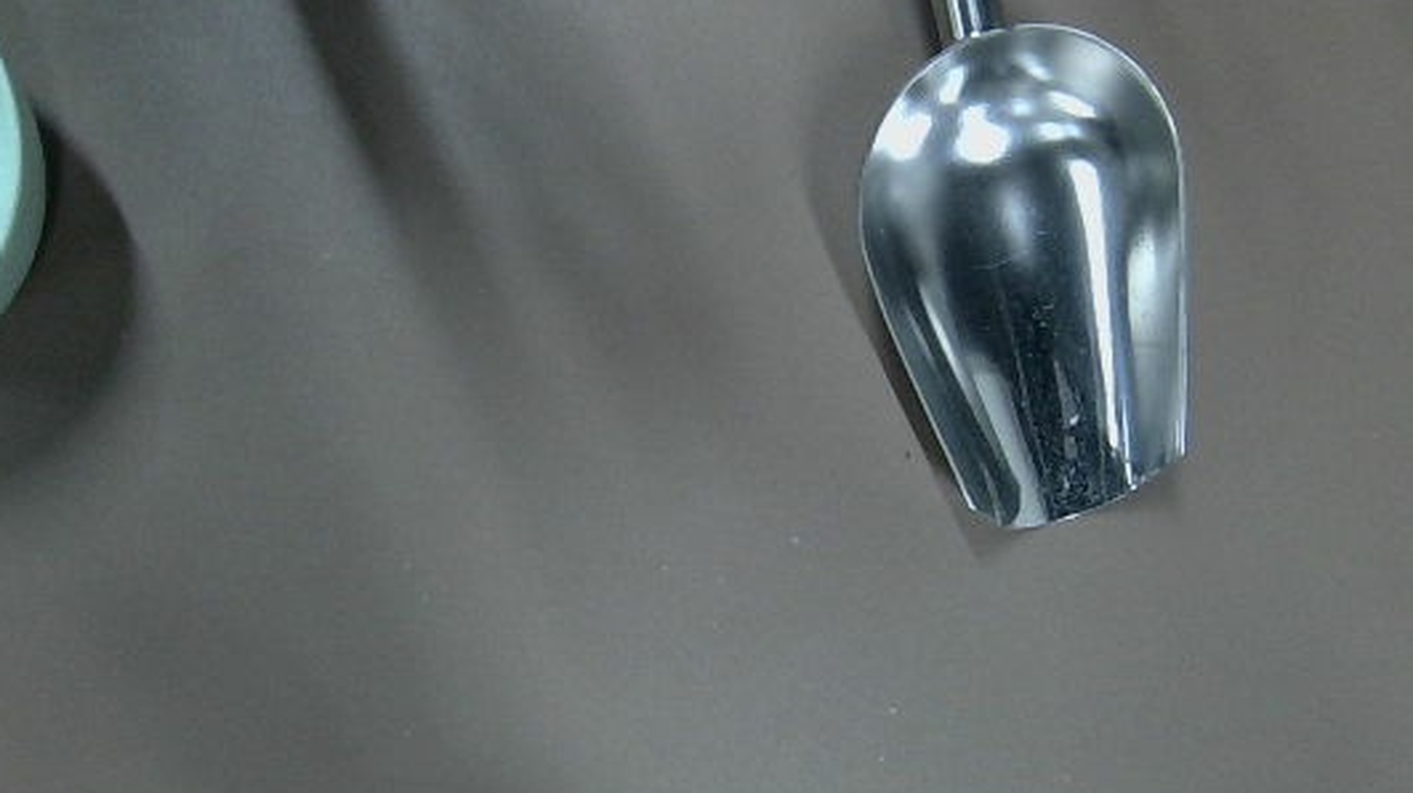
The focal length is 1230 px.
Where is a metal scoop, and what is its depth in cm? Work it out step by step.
Position in the image: (1023, 190)
Edge pixels: (1017, 28), (1028, 526)
Size in the image = sqrt((1028 - 1017)^2 + (526 - 28)^2) = 498 px
True size ≈ 14.5 cm
Depth = focal length * true size / size in the image = 1230 * 14.5 / 498 = 35.8 cm
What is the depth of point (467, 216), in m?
0.391
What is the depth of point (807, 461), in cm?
39.6
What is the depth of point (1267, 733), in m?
0.401
